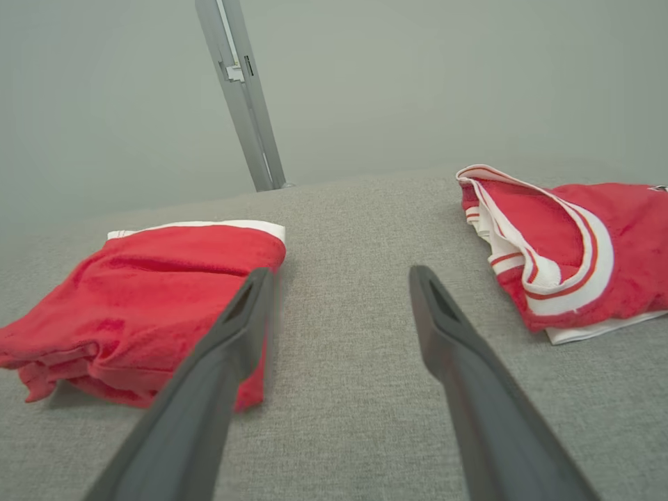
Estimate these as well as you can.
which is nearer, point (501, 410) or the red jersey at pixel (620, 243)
Point (501, 410)
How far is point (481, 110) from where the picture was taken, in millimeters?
673 mm
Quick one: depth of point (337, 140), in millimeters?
728 mm
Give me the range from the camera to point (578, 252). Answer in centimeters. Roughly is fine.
22 cm
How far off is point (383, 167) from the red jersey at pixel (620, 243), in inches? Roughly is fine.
22 in
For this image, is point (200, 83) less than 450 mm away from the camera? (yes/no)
No
